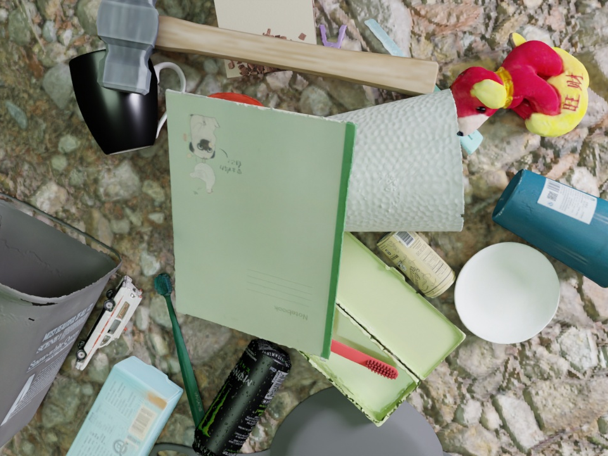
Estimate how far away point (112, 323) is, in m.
0.644
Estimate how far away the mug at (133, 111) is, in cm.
62.3
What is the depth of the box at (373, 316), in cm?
61.4
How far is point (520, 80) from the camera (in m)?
0.532
